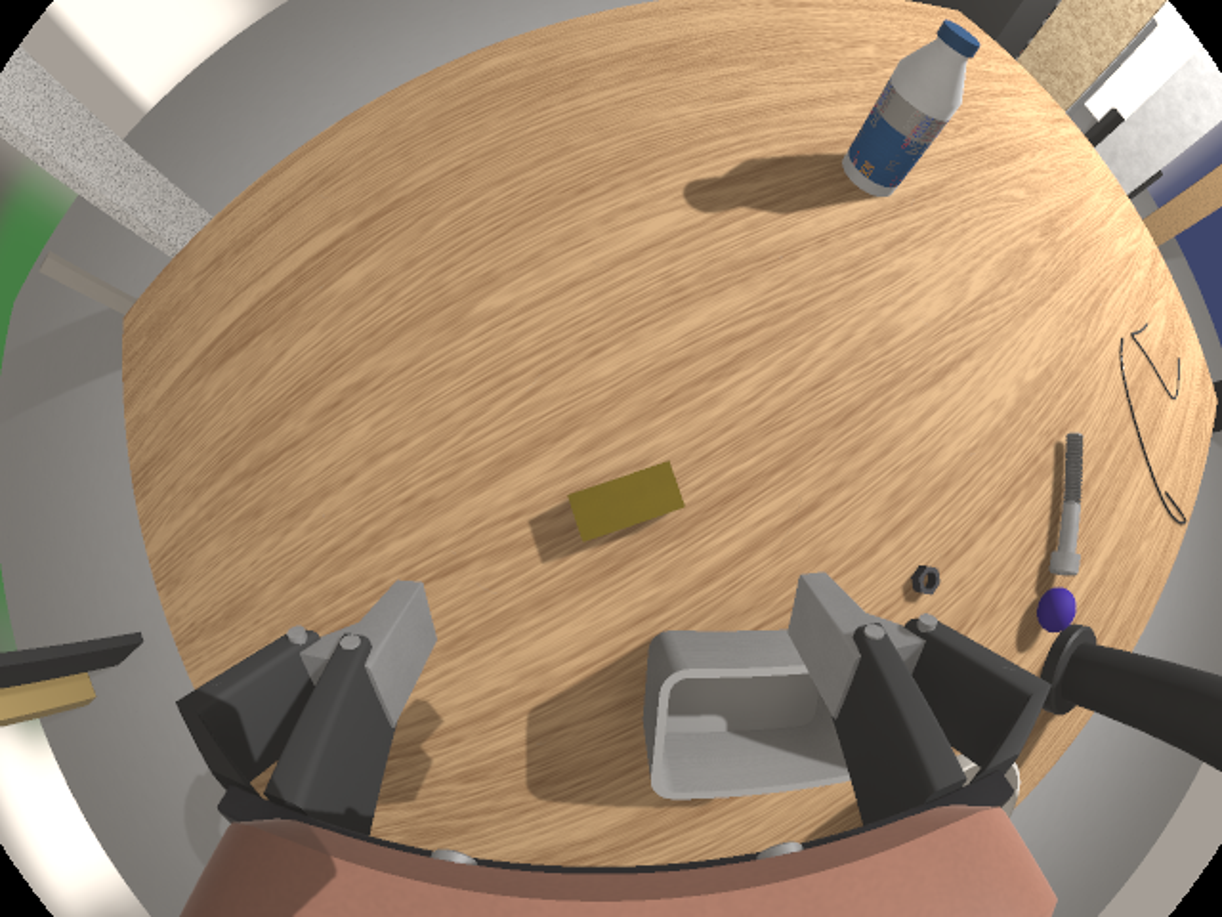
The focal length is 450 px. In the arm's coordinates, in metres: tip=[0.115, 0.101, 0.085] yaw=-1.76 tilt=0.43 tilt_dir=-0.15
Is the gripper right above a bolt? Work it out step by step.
Bolt: at (1070, 511)
Where the gripper would land: (614, 559)
Offset right in the picture ≈ 0.400 m
Offset up in the picture ≈ 0.006 m
Picture right, in the arm's axes = (cos(yaw), sin(yaw)) = (cos(-1.76), sin(-1.76)) = (-0.188, -0.982)
Picture up, in the arm's axes = (-sin(yaw), cos(yaw)) = (0.982, -0.188)
Move = offset right · picture right + offset up · picture up = 0.400 · (-0.188, -0.982) + 0.006 · (0.982, -0.188) = (-0.069, -0.394) m
Target = tip + move = (0.115, 0.101) + (-0.069, -0.394) = (0.046, -0.293) m
Length of the move = √((-0.069)² + (-0.394)²) = 0.400 m
Lined up (within 0.02 m)? 0.400 ≥ 0.02, so no
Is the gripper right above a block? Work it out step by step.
Block: at (625, 501)
Where the gripper would land: (614, 559)
Offset right in the picture ≈ 0.007 m
Offset up in the picture ≈ 0.034 m
Picture right, in the arm's axes = (cos(yaw), sin(yaw)) = (cos(-1.76), sin(-1.76)) = (-0.188, -0.982)
Picture up, in the arm's axes = (-sin(yaw), cos(yaw)) = (0.982, -0.188)
Move = offset right · picture right + offset up · picture up = 0.007 · (-0.188, -0.982) + 0.034 · (0.982, -0.188) = (0.032, -0.013) m
Target = tip + move = (0.115, 0.101) + (0.032, -0.013) = (0.147, 0.088) m
Length of the move = √(0.032² + (-0.013)²) = 0.035 m
Lined up (within 0.02 m)? 0.035 ≥ 0.02, so no
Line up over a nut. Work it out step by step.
Nut: at (921, 575)
Where the gripper would land: (614, 559)
Offset right in the picture ≈ 0.211 m
Offset up in the picture ≈ -0.025 m
Picture right, in the arm's axes = (cos(yaw), sin(yaw)) = (cos(-1.76), sin(-1.76)) = (-0.188, -0.982)
Picture up, in the arm's axes = (-sin(yaw), cos(yaw)) = (0.982, -0.188)
Move = offset right · picture right + offset up · picture up = 0.211 · (-0.188, -0.982) + (-0.025) · (0.982, -0.188) = (-0.064, -0.203) m
Target = tip + move = (0.115, 0.101) + (-0.064, -0.203) = (0.051, -0.102) m
Length of the move = √((-0.064)² + (-0.203)²) = 0.213 m
Lined up already (within 0.02 m)? 0.213 ≥ 0.02, so no
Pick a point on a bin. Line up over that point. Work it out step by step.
Bin: at (736, 717)
Where the gripper would land: (614, 559)
Offset right in the picture ≈ 0.077 m
Offset up in the picture ≈ -0.108 m
Picture right, in the arm's axes = (cos(yaw), sin(yaw)) = (cos(-1.76), sin(-1.76)) = (-0.188, -0.982)
Picture up, in the arm's axes = (-sin(yaw), cos(yaw)) = (0.982, -0.188)
Move = offset right · picture right + offset up · picture up = 0.077 · (-0.188, -0.982) + (-0.108) · (0.982, -0.188) = (-0.121, -0.055) m
Target = tip + move = (0.115, 0.101) + (-0.121, -0.055) = (-0.006, 0.046) m
Length of the move = √((-0.121)² + (-0.055)²) = 0.133 m
Lined up already (within 0.02 m)? 0.133 ≥ 0.02, so no
